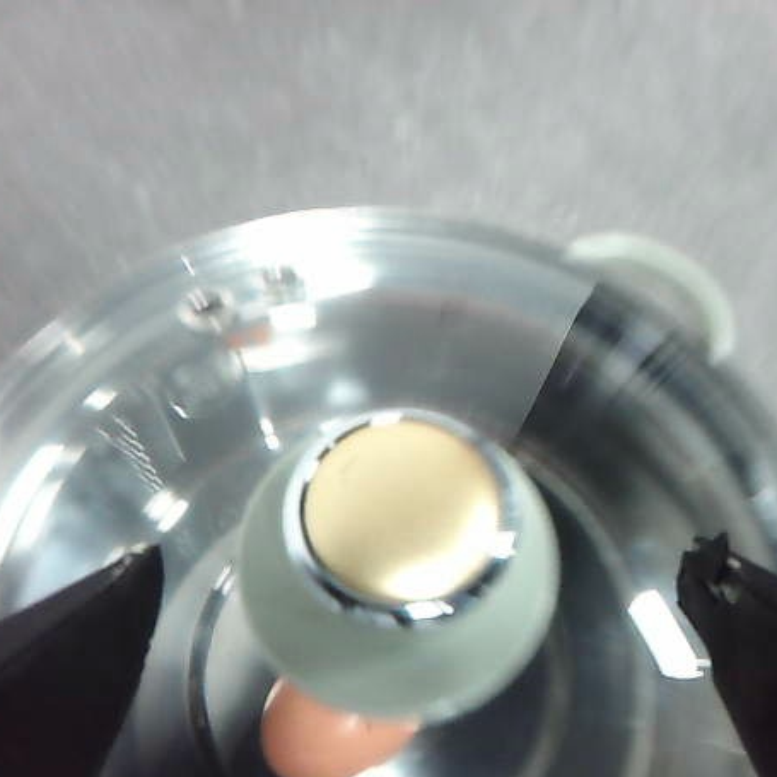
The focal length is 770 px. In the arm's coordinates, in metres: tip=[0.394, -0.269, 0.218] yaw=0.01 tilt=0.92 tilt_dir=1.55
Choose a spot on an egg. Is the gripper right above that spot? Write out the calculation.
Egg: at (316, 747)
Where the gripper would land: (421, 603)
Error right in the image ≈ -0.028 m
Error up in the image ≈ -0.008 m
Image right, in the arm's axes = (cos(yaw), sin(yaw)) = (cos(0.01), sin(0.01)) = (1.000, 0.010)
Image up, in the arm's axes = (-sin(yaw), cos(yaw)) = (-0.010, 1.000)
Move = error right × image right + error up × image up = -0.028 × (1.000, 0.010) + (-0.008) × (-0.010, 1.000) = (-0.028, -0.008) m
Goal = tip + move = (0.394, -0.269) + (-0.028, -0.008) = (0.366, -0.277) m
Length of the move = √((-0.028)² + (-0.008)²) = 0.029 m
Lined up (within 0.02 m)? 0.029 ≥ 0.02, so no
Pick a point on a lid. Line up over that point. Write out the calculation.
Lid: at (134, 426)
Where the gripper would land: (421, 603)
Error right in the image ≈ -0.081 m
Error up in the image ≈ 0.069 m
Image right, in the arm's axes = (cos(yaw), sin(yaw)) = (cos(0.01), sin(0.01)) = (1.000, 0.010)
Image up, in the arm's axes = (-sin(yaw), cos(yaw)) = (-0.010, 1.000)
Move = error right × image right + error up × image up = -0.081 × (1.000, 0.010) + 0.069 × (-0.010, 1.000) = (-0.082, 0.068) m
Goal = tip + move = (0.394, -0.269) + (-0.082, 0.068) = (0.312, -0.201) m
Length of the move = √((-0.082)² + 0.068²) = 0.107 m
Lined up already (within 0.02 m)? 0.107 ≥ 0.02, so no
